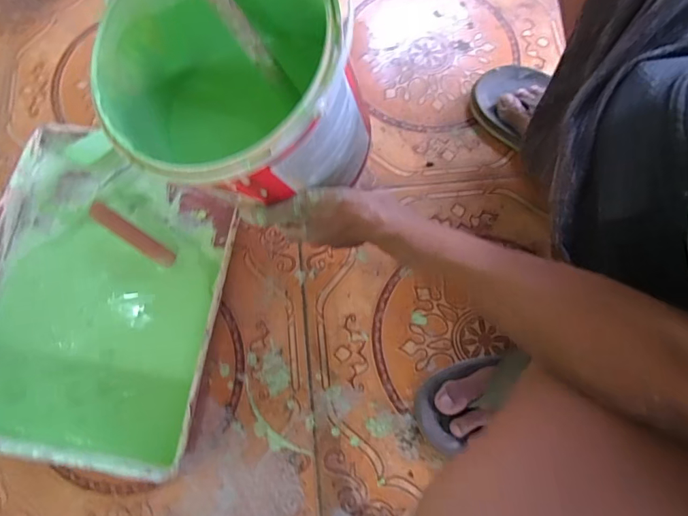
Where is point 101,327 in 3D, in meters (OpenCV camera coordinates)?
(-0.273, 0.079, 0.489)

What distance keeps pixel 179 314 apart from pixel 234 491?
198 millimetres

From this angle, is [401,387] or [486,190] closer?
[401,387]

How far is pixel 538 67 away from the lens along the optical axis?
63.7 centimetres

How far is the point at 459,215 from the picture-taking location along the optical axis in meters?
0.567

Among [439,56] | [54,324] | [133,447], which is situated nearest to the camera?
[133,447]

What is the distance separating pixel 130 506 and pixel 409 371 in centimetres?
33.1

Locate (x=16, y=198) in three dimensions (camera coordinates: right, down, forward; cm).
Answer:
(-38.2, -6.9, 50.2)

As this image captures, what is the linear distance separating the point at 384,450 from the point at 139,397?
267mm

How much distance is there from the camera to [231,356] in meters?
0.507

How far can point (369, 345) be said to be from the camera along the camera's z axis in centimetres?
51.7

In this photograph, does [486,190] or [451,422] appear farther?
[486,190]

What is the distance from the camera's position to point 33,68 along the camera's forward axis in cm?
62.6

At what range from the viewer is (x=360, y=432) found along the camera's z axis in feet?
1.610

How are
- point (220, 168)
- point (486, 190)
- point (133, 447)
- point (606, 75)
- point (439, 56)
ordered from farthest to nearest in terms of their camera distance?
point (439, 56), point (486, 190), point (133, 447), point (606, 75), point (220, 168)

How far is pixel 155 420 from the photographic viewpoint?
1.477 feet

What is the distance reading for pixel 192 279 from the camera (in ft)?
1.645

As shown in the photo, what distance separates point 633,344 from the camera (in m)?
0.252

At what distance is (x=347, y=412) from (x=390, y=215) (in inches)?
9.93

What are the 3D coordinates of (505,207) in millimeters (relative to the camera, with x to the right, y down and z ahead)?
(202, -64, 576)

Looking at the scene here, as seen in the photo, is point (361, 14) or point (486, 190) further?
point (361, 14)

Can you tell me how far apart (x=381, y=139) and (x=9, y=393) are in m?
0.525
